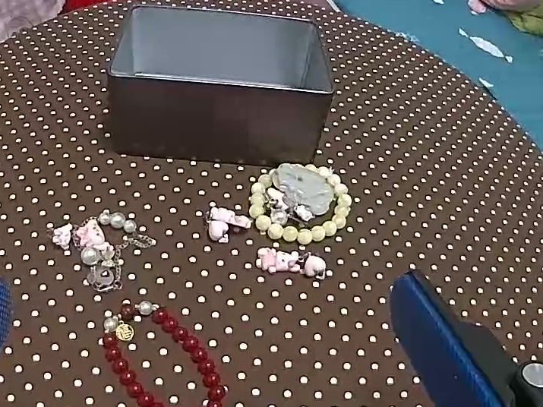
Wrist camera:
Which way across the photo must the jade pendant be dragged so that it reaches the grey open box at pixel (219, 91)? Answer right or left.
left
The grey open box at pixel (219, 91) narrower than 8 in?
yep
With respect to the picture, does the grey open box at pixel (219, 91) head down or up to reach the jade pendant?
down
